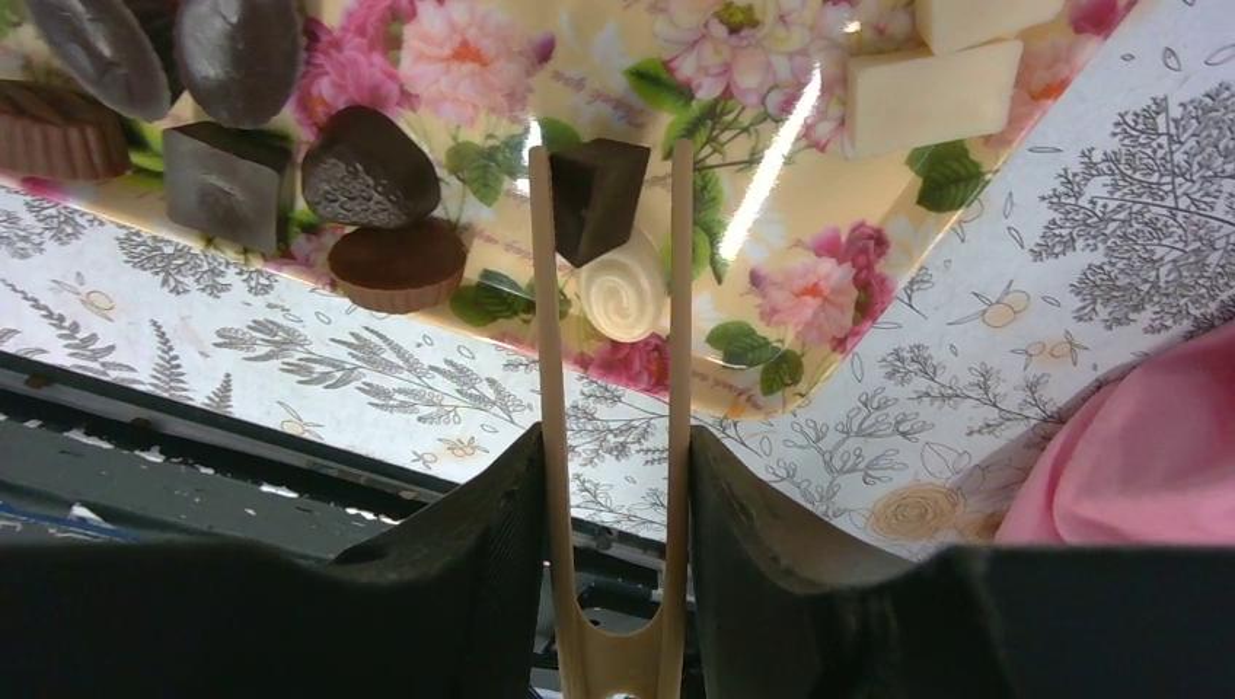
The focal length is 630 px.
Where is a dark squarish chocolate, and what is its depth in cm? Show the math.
Location: (597, 190)
Edge pixels: (598, 138), (605, 252)
Apparent span = sqrt((605 - 598)^2 + (252 - 138)^2) = 114 px
Physical span ≈ 2.8 cm
Depth = focal length * physical span / apparent span = 630 * 2.8 / 114 = 15.5 cm
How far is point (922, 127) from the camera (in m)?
0.149
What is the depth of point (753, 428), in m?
0.238
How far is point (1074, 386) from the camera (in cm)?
22.4
